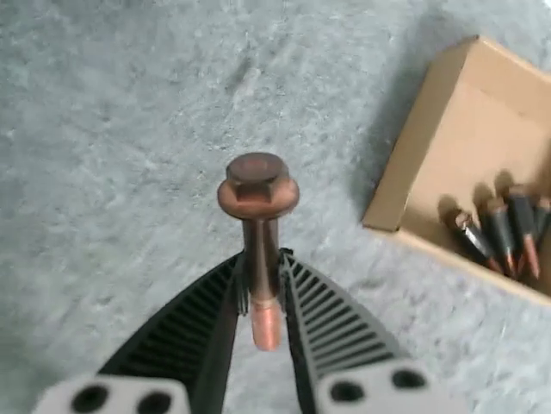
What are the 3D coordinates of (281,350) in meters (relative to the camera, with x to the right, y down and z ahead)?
(0.004, 0.107, 0.293)

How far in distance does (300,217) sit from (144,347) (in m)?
0.210

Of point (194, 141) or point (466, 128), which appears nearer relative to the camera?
point (194, 141)

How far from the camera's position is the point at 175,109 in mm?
275

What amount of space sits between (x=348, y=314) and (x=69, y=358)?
24.4 centimetres

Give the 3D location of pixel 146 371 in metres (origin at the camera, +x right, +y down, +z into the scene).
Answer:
(-0.028, 0.035, 0.083)

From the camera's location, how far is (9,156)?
0.257 meters

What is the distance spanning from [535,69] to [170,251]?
283 millimetres

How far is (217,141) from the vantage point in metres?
0.281

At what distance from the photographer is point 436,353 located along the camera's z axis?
315 mm

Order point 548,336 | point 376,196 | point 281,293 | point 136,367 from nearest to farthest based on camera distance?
point 136,367 → point 281,293 → point 376,196 → point 548,336

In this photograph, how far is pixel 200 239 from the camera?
28.0cm

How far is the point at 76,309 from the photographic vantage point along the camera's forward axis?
10.51 inches

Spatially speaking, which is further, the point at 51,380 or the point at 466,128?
the point at 466,128

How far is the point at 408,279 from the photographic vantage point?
310mm

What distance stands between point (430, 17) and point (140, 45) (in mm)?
223

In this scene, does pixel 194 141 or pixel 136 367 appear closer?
pixel 136 367

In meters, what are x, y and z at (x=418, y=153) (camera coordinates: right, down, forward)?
(0.100, -0.038, 0.272)

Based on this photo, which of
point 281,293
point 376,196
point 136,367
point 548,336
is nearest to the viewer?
point 136,367

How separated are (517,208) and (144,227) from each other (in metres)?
0.287

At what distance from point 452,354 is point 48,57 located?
0.373 meters

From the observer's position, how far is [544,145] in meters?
0.328

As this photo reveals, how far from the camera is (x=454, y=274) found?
317 millimetres
